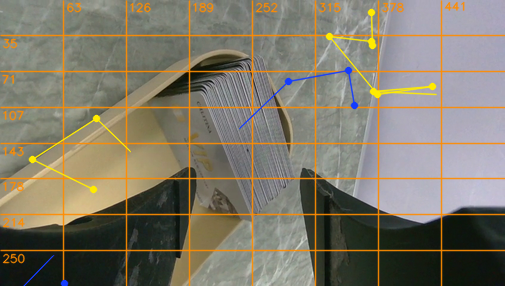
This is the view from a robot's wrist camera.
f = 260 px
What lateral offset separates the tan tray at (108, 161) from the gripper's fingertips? 8.3 centimetres left
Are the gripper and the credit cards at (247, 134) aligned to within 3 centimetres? Yes
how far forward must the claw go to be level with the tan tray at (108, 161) 0.7 centimetres
